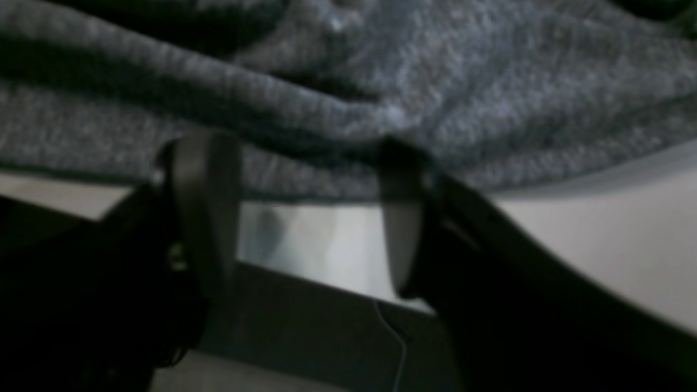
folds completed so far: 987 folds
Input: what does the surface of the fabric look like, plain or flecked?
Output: it has a flecked, heathered look with lighter and darker specks.
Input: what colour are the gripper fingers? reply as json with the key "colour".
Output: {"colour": "black"}
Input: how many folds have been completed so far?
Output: 987 folds have been completed so far.
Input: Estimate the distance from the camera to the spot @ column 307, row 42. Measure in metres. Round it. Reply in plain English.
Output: The depth at the spot @ column 307, row 42 is 0.12 m.
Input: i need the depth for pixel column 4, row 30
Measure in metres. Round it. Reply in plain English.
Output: From where the picture was taken, pixel column 4, row 30 is about 0.09 m away.
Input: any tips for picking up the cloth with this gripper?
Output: pinch the edge and lift gently
